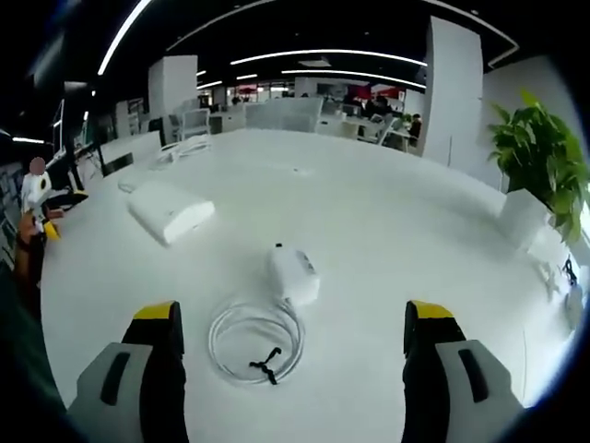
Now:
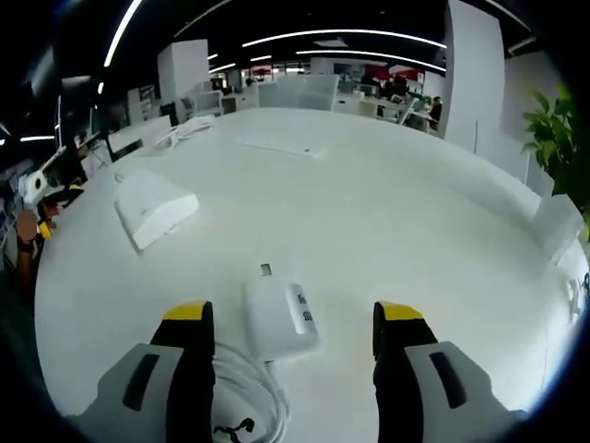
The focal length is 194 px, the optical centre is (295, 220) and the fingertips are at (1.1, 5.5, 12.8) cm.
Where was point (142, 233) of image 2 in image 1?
[170, 230]
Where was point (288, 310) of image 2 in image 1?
[298, 264]
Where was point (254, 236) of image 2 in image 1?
[265, 230]
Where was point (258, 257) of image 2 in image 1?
[272, 241]
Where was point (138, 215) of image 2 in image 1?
[165, 216]
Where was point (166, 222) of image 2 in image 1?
[190, 222]
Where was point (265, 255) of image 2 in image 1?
[277, 240]
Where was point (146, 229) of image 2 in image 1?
[173, 226]
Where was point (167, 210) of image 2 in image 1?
[190, 213]
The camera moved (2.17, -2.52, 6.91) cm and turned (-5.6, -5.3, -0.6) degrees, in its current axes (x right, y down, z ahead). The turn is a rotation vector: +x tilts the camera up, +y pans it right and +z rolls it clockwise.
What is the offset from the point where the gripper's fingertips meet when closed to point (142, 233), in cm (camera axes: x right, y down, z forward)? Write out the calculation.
Match in image 1: (170, 230)
Lens distortion: too large to triangulate
Estimated depth ~ 15.9 cm
Right of the camera ~ -16.2 cm
Down from the camera ~ 1.4 cm
Offset = (right, down, depth) - fingertips = (-16.2, 1.4, 15.9) - (1.1, 5.5, 12.8) = (-17.3, -4.1, 3.1) cm
Would the fingertips close on that exact spot? no
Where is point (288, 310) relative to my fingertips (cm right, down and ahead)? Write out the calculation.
Match in image 1: (298, 264)
Lens distortion: too large to triangulate
Estimated depth ~ 9.1 cm
Right of the camera ~ -0.3 cm
Down from the camera ~ 4.6 cm
Offset = (right, down, depth) - fingertips = (-0.3, 4.6, 9.1) - (1.1, 5.5, 12.8) = (-1.4, -0.9, -3.7) cm
Would the fingertips close on that exact spot? maybe
